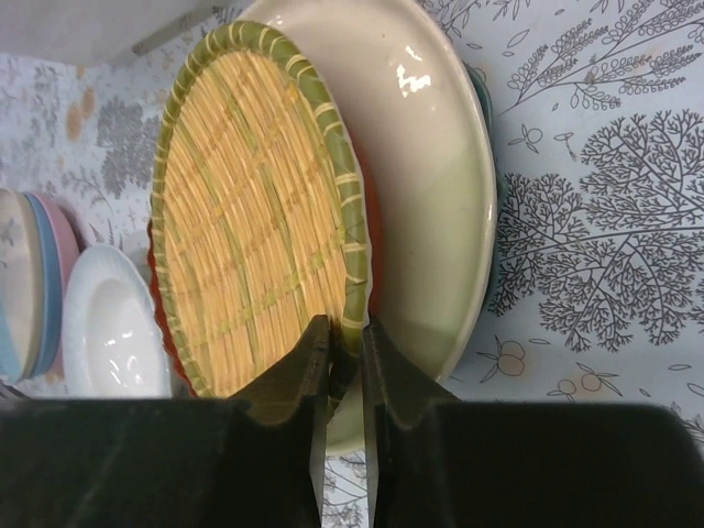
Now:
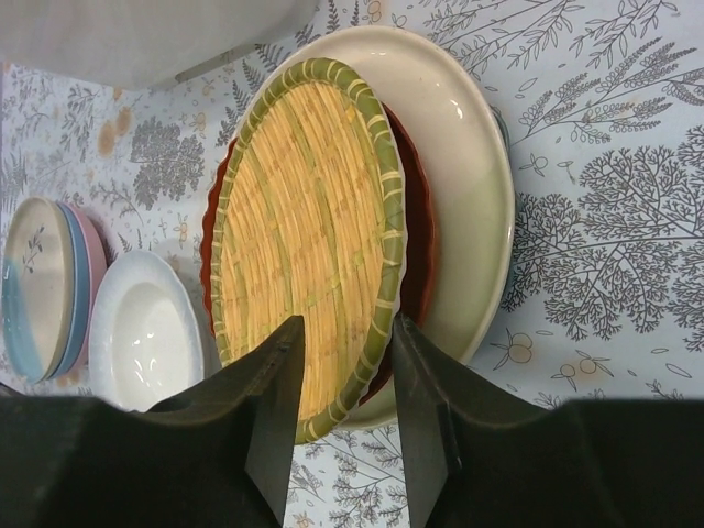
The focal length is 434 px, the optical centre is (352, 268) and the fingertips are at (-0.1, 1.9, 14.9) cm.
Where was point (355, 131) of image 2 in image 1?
[300, 115]
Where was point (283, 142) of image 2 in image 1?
[217, 118]
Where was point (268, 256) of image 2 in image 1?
[217, 246]
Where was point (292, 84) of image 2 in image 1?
[218, 50]
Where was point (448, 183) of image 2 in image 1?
[416, 165]
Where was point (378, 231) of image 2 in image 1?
[338, 237]
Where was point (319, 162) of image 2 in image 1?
[262, 145]
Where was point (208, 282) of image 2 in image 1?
[154, 274]
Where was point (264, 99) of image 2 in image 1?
[188, 66]
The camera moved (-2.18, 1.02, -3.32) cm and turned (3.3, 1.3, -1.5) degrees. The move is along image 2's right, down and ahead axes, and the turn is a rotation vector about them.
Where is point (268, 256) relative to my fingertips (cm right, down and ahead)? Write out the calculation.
Match in image 1: (217, 246)
Lens distortion: small
Without the rotation = (217, 246) rotated by (-3.3, -1.3, 1.5) degrees = (207, 267)
Parallax in x = 207 - 268 = -61 px
Pixels from centre = 207 - 352 = -145 px
Depth = (focal length * move right - pixels from centre * move ahead) / parallax = (434 * (-2.18) - (-145) * (-3.32)) / (-61) = (-946.12 - 481.4) / (-61) = -1427.52 / (-61) = 23.4 cm
Right of the camera = (x - centre x) * depth / focal length = (268 - 352) * 23.4 / 434 = -4.5 cm
Down from the camera = (y - centre y) * depth / focal length = (256 - 268) * 23.4 / 434 = -0.6 cm
Offset = (right, down, depth) - fingertips = (-4.5, -0.6, 23.4) - (-0.1, 1.9, 14.9) = (-4.4, -2.5, 8.5) cm
Between the fingers? no
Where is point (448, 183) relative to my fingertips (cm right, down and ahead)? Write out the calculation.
Match in image 1: (416, 165)
Lens distortion: small
Without the rotation = (416, 165) rotated by (-3.3, -1.3, 1.5) degrees = (408, 193)
Parallax in x = 408 - 448 = -40 px
Pixels from centre = 408 - 352 = 56 px
Depth = (focal length * move right - pixels from centre * move ahead) / parallax = (434 * (-2.18) - 56 * (-3.32)) / (-40) = (-946.12 - (-185.92)) / (-40) = -760.2 / (-40) = 19.0 cm
Right of the camera = (x - centre x) * depth / focal length = (448 - 352) * 19.0 / 434 = 4.2 cm
Down from the camera = (y - centre y) * depth / focal length = (183 - 268) * 19.0 / 434 = -3.7 cm
Offset = (right, down, depth) - fingertips = (4.2, -3.7, 19.0) - (-0.1, 1.9, 14.9) = (4.3, -5.6, 4.1) cm
Between the fingers? no
